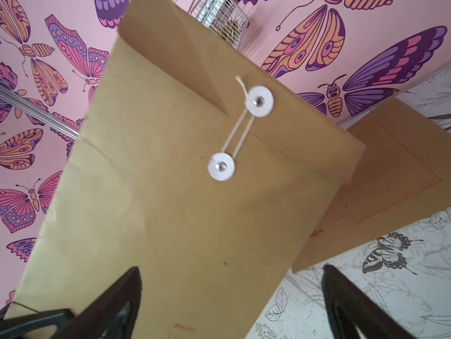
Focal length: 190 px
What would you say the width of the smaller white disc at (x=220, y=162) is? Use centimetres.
About 2.4 cm.
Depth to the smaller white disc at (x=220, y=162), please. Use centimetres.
Roughly 16.6 cm.
